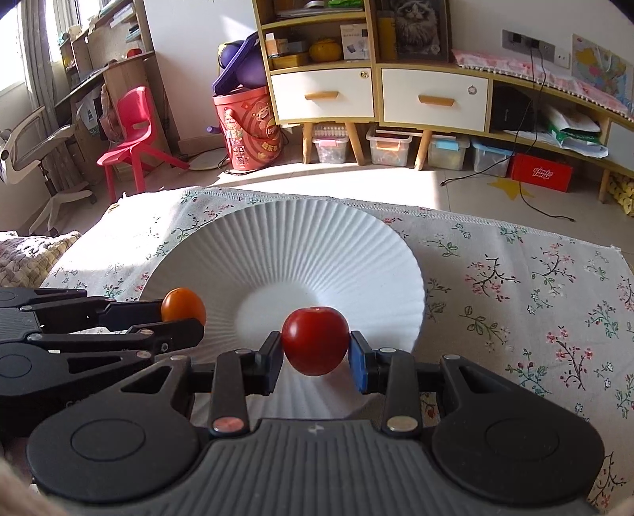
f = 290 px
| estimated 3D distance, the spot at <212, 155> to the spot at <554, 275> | 152 cm. |
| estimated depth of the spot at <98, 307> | 15 cm. |
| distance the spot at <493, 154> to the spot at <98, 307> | 120 cm. |
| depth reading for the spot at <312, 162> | 117 cm. |
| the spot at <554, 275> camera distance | 22 cm. |
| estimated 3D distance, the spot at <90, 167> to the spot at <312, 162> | 157 cm. |
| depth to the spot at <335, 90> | 88 cm. |
